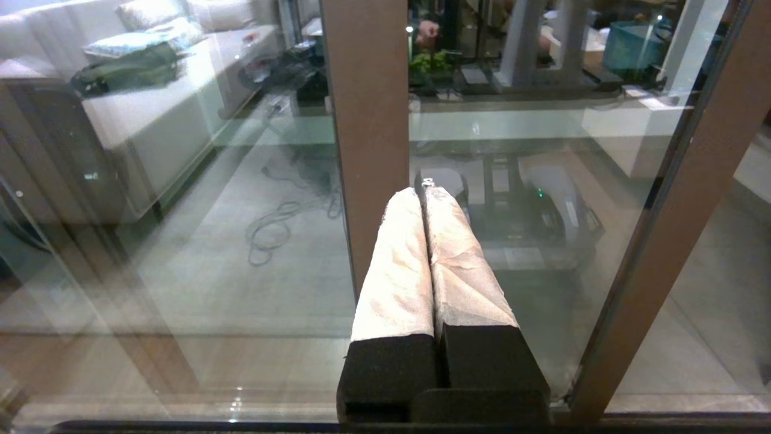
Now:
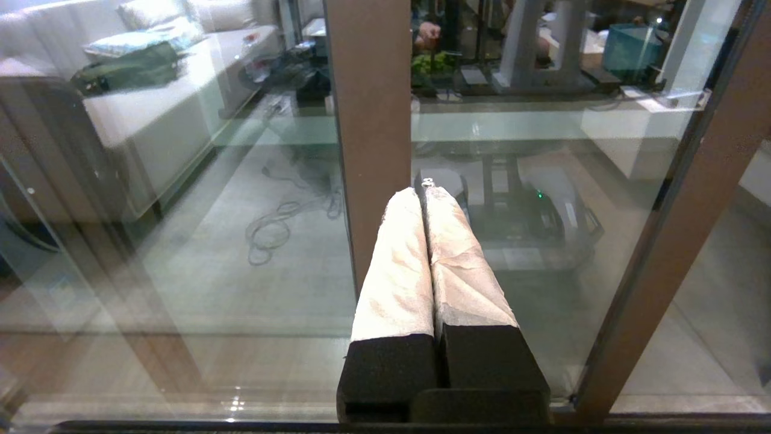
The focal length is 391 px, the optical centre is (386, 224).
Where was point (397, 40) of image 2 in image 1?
[394, 40]
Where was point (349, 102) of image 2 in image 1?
[347, 103]
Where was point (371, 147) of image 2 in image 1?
[371, 147]
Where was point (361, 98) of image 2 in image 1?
[360, 98]
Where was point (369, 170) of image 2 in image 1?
[369, 170]
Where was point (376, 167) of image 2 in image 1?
[376, 167]
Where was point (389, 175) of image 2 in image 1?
[387, 175]
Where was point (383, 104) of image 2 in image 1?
[383, 104]
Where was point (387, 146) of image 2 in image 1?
[387, 145]
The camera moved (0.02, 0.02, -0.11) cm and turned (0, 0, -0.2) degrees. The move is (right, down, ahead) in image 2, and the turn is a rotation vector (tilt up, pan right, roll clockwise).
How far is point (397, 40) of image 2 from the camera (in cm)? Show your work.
In image 1: (394, 40)
Lens distortion: small
Corrected for the turn = (394, 40) rotated by (0, 0, 0.2) degrees = (395, 40)
Parallax in x = 395 - 397 = -2 px, too small to triangulate
Estimated depth ~ 31.8 cm
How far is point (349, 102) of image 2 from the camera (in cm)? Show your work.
In image 1: (347, 103)
Lens distortion: small
Corrected for the turn = (347, 103) rotated by (0, 0, 0.2) degrees = (347, 103)
Parallax in x = 347 - 349 = -2 px, too small to triangulate
Estimated depth ~ 35.6 cm
